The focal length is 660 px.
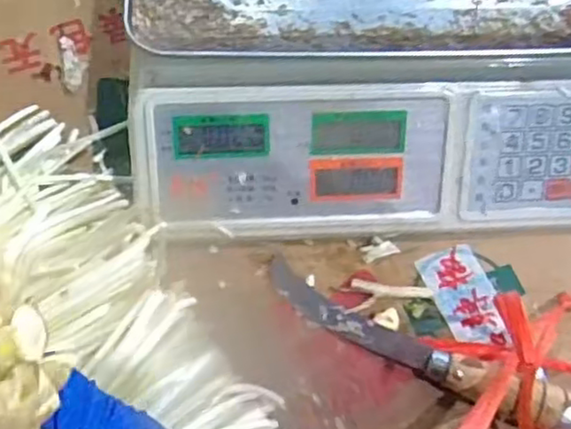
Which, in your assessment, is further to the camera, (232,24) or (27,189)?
(27,189)

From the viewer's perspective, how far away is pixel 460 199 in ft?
1.417

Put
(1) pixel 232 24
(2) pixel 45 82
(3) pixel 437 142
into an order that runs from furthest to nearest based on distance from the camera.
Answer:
(2) pixel 45 82
(3) pixel 437 142
(1) pixel 232 24

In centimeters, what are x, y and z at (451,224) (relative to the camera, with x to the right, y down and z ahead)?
(10.9, 0.6, 44.0)

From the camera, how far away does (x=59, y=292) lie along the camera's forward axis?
0.370 metres

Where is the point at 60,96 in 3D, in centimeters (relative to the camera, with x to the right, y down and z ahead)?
(-16.6, -8.7, 47.7)

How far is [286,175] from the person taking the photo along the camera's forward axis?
16.45 inches

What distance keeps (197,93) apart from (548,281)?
0.261m

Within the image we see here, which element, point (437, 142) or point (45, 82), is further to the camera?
point (45, 82)

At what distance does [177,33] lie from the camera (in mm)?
366

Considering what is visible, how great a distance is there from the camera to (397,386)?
16.72 inches

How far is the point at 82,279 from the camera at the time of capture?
37.7 centimetres

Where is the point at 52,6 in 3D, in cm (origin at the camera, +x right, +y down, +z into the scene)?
(-18.5, -16.4, 50.3)

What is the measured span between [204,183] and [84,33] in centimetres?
17.6

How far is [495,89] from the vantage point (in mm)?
401

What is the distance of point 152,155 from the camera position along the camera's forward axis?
0.401 m

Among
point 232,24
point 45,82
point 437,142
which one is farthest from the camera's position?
point 45,82

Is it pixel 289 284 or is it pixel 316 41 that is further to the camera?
pixel 289 284

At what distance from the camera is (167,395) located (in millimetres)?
346

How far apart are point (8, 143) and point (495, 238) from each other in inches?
13.21

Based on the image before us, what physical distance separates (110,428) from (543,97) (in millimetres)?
311

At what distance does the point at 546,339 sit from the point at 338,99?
0.188 m

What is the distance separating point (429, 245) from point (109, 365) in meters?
0.221
